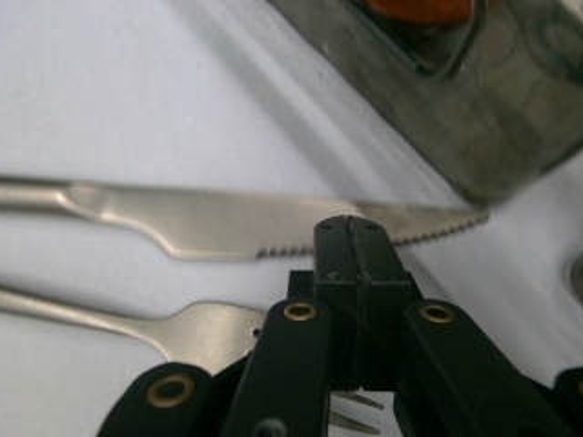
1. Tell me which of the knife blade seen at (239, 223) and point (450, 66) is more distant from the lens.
The knife blade seen at (239, 223).
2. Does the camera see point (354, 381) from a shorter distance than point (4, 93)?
Yes.
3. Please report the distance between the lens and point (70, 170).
12.8 cm.
